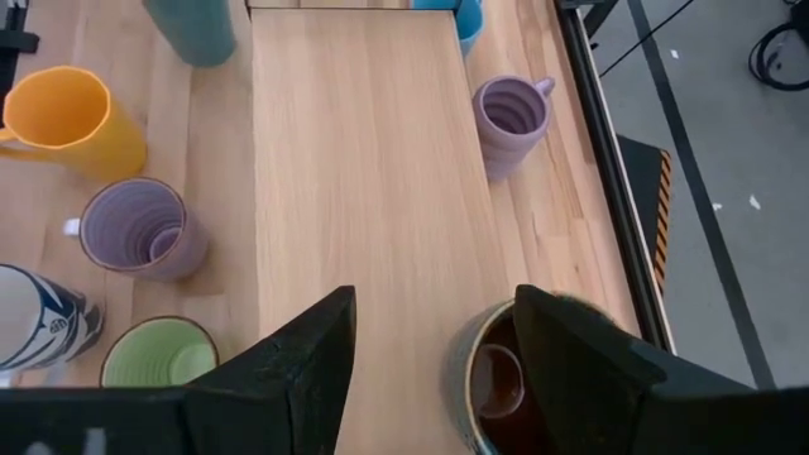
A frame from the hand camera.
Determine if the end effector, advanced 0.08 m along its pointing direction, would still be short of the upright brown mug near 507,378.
Yes.

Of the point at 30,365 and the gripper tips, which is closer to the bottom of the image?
The point at 30,365.

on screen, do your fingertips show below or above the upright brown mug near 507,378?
Above.

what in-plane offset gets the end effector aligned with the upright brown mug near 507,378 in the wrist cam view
Right 0.069 m / down 0.156 m.

